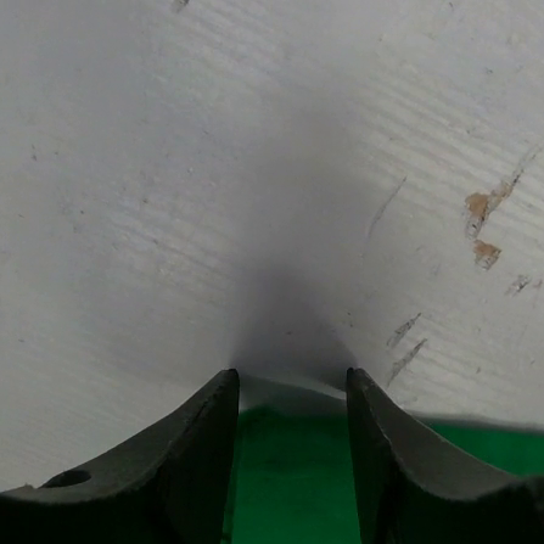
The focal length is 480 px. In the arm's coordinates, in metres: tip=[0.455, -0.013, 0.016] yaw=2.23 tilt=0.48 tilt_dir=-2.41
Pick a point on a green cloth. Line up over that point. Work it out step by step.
Green cloth: pixel (291, 514)
Going straight down, the gripper lands at: (293, 370)
Offset right in the picture: about -0.001 m
Offset up in the picture: about -0.056 m
Picture right, in the arm's axes = (cos(yaw), sin(yaw)) = (cos(2.23), sin(2.23)) = (-0.612, 0.790)
Picture up, in the arm's axes = (-sin(yaw), cos(yaw)) = (-0.790, -0.612)
Move = offset right * picture right + offset up * picture up = -0.001 * (-0.612, 0.790) + (-0.056) * (-0.790, -0.612) = (0.045, 0.033) m
Target = tip + move = (0.455, -0.013) + (0.045, 0.033) = (0.500, 0.020) m
Distance to move = sqrt(0.045^2 + 0.033^2) = 0.056 m
Lined up before the move (within 0.02 m)? 0.056 >= 0.02, so no
